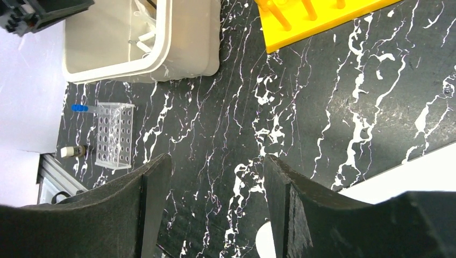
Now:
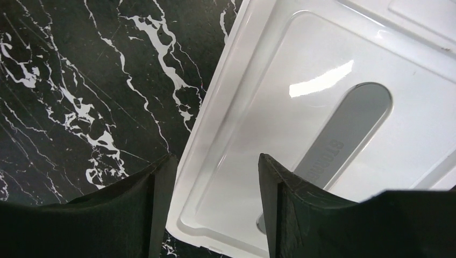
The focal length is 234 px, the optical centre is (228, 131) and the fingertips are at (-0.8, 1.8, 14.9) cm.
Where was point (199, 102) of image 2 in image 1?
[354, 181]
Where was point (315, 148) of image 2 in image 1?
out of view
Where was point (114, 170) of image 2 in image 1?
[258, 176]
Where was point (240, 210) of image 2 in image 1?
out of view
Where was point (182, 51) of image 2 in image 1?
[369, 148]
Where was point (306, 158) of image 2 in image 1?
out of view
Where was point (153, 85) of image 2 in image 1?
[333, 151]
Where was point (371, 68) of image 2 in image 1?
out of view
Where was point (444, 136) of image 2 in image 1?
out of view
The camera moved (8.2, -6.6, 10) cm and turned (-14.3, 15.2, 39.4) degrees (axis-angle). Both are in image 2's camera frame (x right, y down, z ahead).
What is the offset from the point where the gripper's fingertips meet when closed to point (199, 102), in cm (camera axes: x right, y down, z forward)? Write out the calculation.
In image 1: (354, 181)
Lens distortion: small
Corrected for the turn = (354, 181) rotated by (14.3, -15.2, -39.4) degrees = (272, 60)
Disparity in x = 272 - 199 = 73 px
Pixels from centre = 272 - 228 = 44 px
Depth = (focal length * move right - pixels from centre * move ahead) / disparity = (234 * 8.2 - 44 * 10) / 73 = (1918.8 - 440) / 73 = 1478.8 / 73 = 20.3 cm
Right of the camera = (x - centre x) * depth / focal length = (199 - 228) * 20.3 / 234 = -2.5 cm
Down from the camera = (y - centre y) * depth / focal length = (102 - 131) * 20.3 / 234 = -2.5 cm
From the fingertips = (right, down, depth) - fingertips = (-2.5, -2.5, 20.3) - (-0.8, 1.8, 14.9) = (-1.7, -4.3, 5.4) cm
Between the fingers? no
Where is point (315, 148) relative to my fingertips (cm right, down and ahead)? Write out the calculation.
In image 1: out of view, so can't triangulate
Depth by eye ~ 18.9 cm
Right of the camera = (x - centre x) * depth / focal length = (315 - 228) * 18.9 / 234 = 7.0 cm
Down from the camera = (y - centre y) * depth / focal length = (148 - 131) * 18.9 / 234 = 1.4 cm
From the fingertips = (right, down, depth) - fingertips = (7.0, 1.4, 18.9) - (-0.8, 1.8, 14.9) = (7.8, -0.4, 4.0) cm
Between the fingers? no
